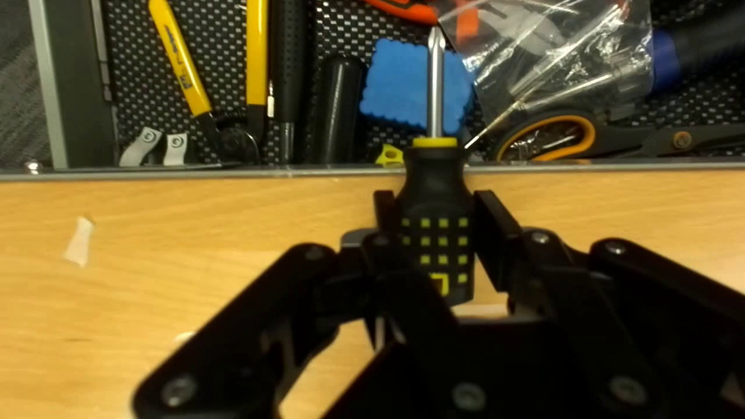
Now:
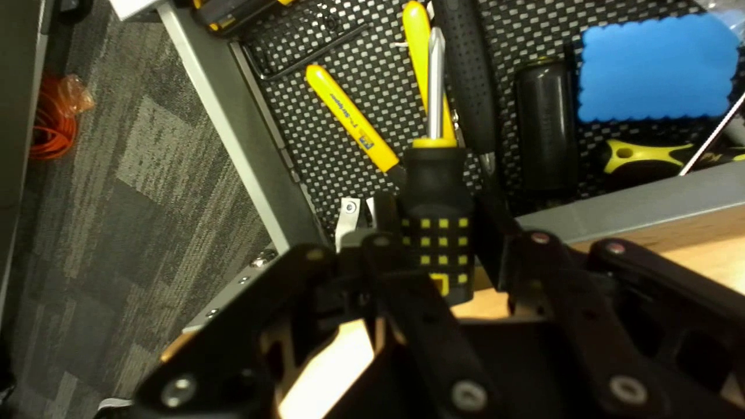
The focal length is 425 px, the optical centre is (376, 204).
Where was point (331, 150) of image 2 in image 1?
[152, 82]
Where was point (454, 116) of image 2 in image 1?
[270, 84]
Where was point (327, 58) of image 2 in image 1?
out of view
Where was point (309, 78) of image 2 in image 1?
[152, 7]
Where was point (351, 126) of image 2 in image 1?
[176, 63]
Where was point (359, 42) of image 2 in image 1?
out of view
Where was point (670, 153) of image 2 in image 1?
hidden
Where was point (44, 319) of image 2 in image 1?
out of view
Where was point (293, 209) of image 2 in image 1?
[90, 120]
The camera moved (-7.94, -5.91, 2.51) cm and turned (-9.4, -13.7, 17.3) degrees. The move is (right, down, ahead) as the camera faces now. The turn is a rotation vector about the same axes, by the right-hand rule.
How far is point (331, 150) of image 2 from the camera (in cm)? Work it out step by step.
In image 1: (152, 82)
Lens distortion: small
Corrected for the turn = (152, 82) rotated by (9.4, 13.7, -17.3) degrees = (227, 75)
Disparity in x = 227 - 331 = -104 px
Pixels from centre = 227 - 376 = -149 px
Depth = (focal length × move right - pixels from centre × move ahead) / disparity = (425 × (-7.94) - (-149) × 2.51) / (-104) = (-3374.5 - (-373.99)) / (-104) = -3000.51 / (-104) = 28.9 cm
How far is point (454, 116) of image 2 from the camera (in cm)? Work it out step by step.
In image 1: (270, 84)
Lens distortion: small
Corrected for the turn = (270, 84) rotated by (9.4, 13.7, -17.3) degrees = (328, 35)
Disparity in x = 328 - 454 = -126 px
Pixels from centre = 328 - 376 = -48 px
Depth = (focal length × move right - pixels from centre × move ahead) / disparity = (425 × (-7.94) - (-48) × 2.51) / (-126) = (-3374.5 - (-120.48)) / (-126) = -3254.02 / (-126) = 25.8 cm
